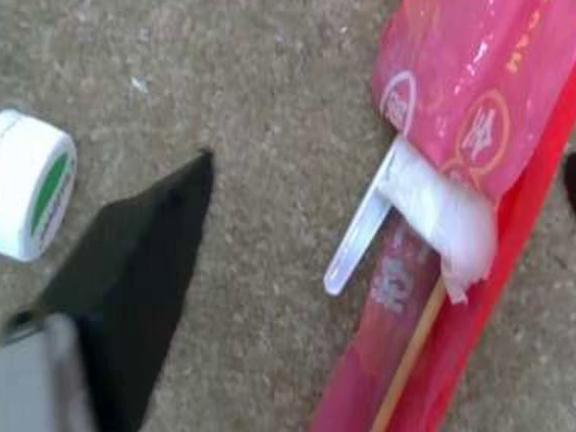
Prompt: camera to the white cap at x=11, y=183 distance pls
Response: roughly 155 mm

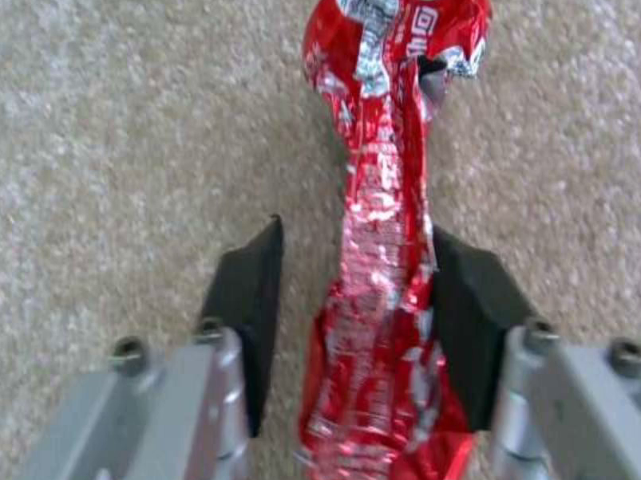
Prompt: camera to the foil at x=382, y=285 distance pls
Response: roughly 109 mm

